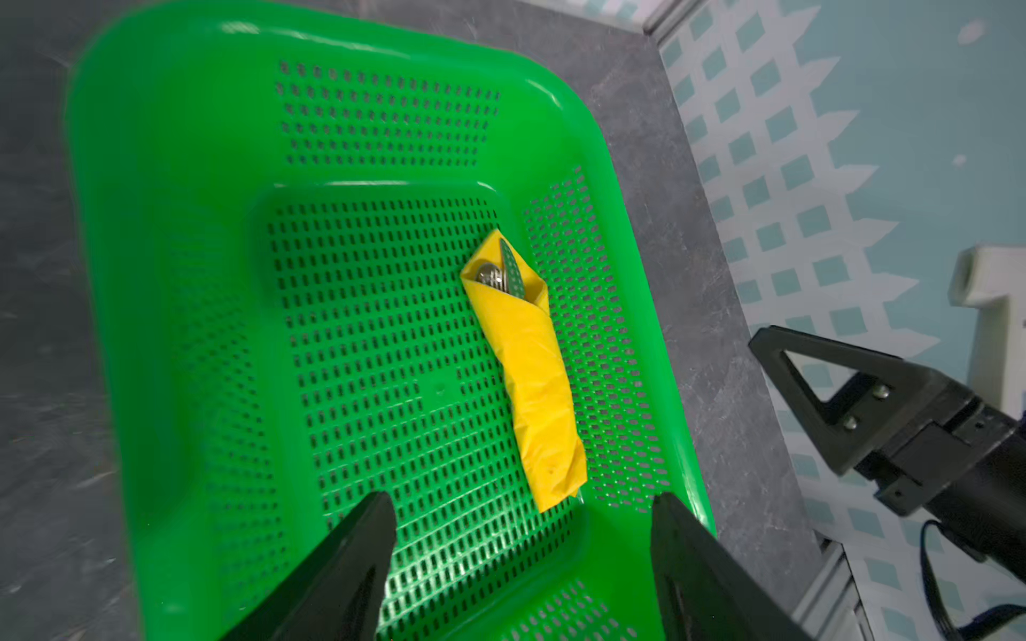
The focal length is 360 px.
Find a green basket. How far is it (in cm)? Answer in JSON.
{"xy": [139, 222], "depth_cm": 13.1}
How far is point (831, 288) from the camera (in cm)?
43.9
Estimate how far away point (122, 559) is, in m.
0.175
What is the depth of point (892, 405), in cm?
18.0
